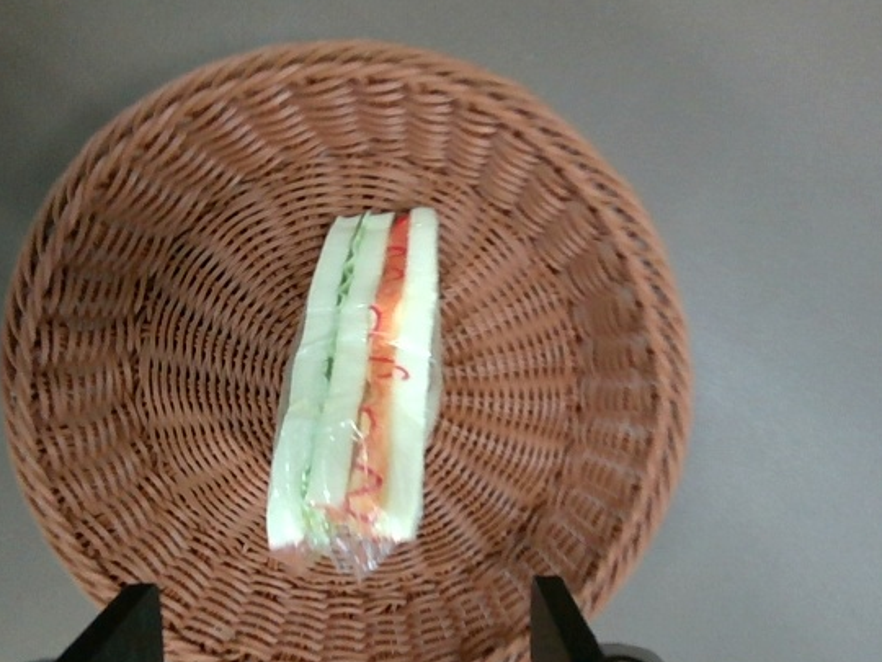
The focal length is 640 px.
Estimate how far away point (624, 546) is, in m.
0.281
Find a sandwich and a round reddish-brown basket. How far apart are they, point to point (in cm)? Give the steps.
Sandwich: pixel (361, 384), depth ≈ 22.4 cm
Round reddish-brown basket: pixel (108, 268), depth ≈ 27.8 cm
Gap across the image ≈ 12.9 cm
Depth gap = 27.8 - 22.4 = 5.4 cm
Straight-line distance = √(gap across the image² + depth gap²) = √(12.9² + 5.4²) = 14.0 cm
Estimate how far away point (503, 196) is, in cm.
28.6
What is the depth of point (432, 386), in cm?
25.1
